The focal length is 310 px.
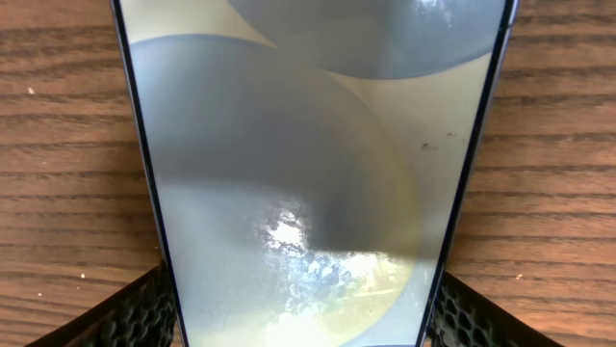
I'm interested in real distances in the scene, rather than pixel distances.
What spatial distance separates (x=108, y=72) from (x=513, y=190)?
10.5cm

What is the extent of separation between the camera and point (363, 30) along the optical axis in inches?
2.50

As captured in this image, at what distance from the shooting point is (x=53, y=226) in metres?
0.092

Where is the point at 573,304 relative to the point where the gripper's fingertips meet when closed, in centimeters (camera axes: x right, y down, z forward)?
(8.4, 0.7, 0.2)

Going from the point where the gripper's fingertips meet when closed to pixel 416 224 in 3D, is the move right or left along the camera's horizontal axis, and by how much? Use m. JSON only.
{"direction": "right", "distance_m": 0.029}

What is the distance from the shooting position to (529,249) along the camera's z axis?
89 millimetres

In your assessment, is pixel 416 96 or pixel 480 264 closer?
pixel 416 96

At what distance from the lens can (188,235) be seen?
0.085 metres

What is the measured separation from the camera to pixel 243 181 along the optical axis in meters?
0.078

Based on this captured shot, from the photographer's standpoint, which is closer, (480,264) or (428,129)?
(428,129)

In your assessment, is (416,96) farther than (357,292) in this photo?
No

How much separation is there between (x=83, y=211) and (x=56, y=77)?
3.8 cm

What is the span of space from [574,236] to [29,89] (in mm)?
148

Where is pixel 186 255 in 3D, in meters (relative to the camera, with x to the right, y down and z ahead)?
(-0.034, 0.023, 0.087)

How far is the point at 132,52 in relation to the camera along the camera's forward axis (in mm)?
68

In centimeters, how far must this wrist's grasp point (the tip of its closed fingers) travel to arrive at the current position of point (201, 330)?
3.6

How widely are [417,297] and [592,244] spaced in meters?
0.052

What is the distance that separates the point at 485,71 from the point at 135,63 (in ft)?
0.251

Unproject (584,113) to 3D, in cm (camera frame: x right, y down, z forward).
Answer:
(6.4, -1.4, 7.2)

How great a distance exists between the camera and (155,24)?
0.215 feet

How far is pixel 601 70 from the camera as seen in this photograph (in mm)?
68

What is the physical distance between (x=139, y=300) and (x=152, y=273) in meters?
0.011

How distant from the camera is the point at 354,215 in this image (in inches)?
3.14

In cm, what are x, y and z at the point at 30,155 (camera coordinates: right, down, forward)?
(-7.5, -0.5, 8.3)
